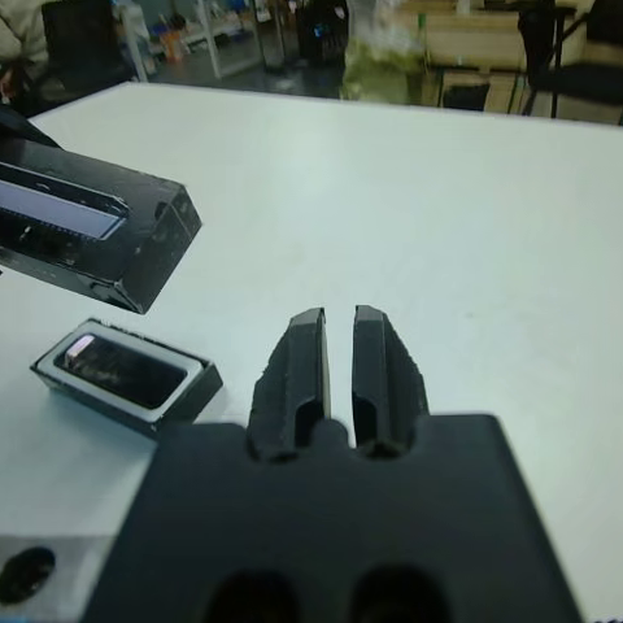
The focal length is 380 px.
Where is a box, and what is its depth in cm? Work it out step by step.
Position in the image: (199, 388)
Edges: (107, 416), (144, 338)
Size in the image = sqrt((144 - 107)^2 + (416 - 338)^2) = 86 px
Actual size ≈ 5.0 cm
Depth = focal length * actual size / size in the image = 380 * 5.0 / 86 = 22.1 cm
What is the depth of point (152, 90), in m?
0.761
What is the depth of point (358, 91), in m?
2.288
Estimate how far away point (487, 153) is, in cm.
45.4
